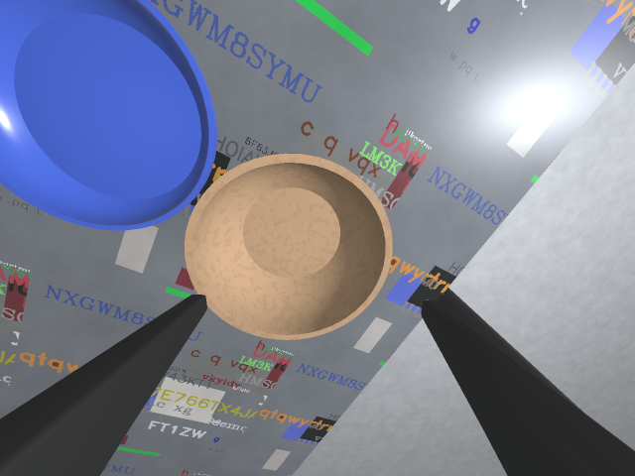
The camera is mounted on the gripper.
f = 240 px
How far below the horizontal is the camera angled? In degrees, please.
67 degrees
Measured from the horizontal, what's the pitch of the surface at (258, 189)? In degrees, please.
42 degrees
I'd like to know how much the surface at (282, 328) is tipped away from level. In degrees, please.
87 degrees
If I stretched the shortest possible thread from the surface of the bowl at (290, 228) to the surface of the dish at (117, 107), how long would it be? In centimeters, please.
0.8 centimetres
